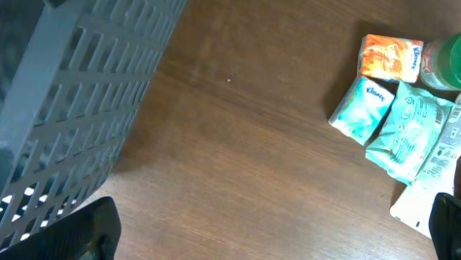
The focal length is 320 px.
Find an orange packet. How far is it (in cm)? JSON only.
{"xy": [389, 56], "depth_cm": 39.3}
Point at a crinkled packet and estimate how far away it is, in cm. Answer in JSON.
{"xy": [398, 150], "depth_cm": 38.3}
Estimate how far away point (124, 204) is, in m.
0.42
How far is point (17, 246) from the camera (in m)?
0.07
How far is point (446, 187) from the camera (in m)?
0.39
